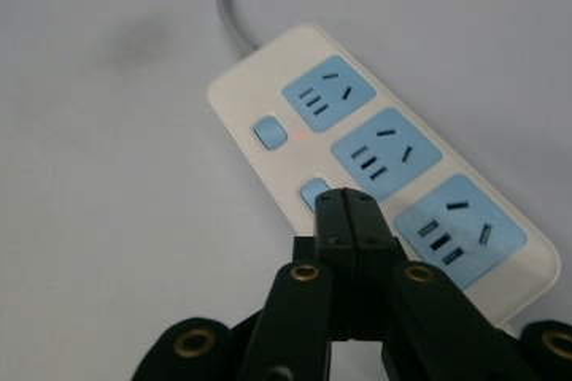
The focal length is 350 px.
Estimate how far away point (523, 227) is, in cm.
12.2
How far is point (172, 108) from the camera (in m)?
0.217
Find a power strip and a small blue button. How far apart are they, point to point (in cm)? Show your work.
Power strip: pixel (326, 132), depth ~ 15.4 cm
Small blue button: pixel (267, 129), depth ~ 16.1 cm
Difference in the image plane ~ 2.7 cm
Depth difference = 16.1 - 15.4 = 0.7 cm
Distance = sqrt(difference in the image plane**2 + depth difference**2) = sqrt(2.7**2 + 0.7**2) = 2.8 cm
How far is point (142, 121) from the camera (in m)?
0.219
